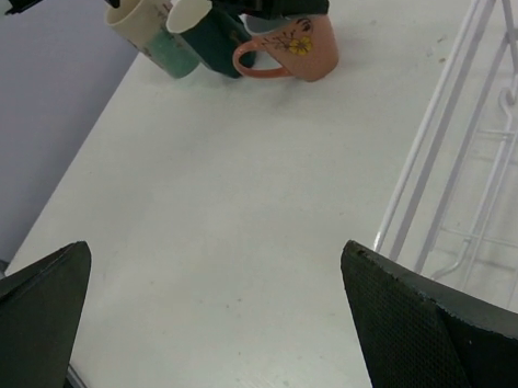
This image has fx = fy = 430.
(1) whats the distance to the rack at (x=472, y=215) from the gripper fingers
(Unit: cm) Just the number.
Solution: 28.4
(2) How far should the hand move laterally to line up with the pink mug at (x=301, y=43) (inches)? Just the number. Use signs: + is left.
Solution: -3.5
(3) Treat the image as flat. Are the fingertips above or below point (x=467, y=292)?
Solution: above
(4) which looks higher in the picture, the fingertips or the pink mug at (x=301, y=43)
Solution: the pink mug at (x=301, y=43)
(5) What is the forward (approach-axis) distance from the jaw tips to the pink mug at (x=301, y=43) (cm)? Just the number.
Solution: 32.6
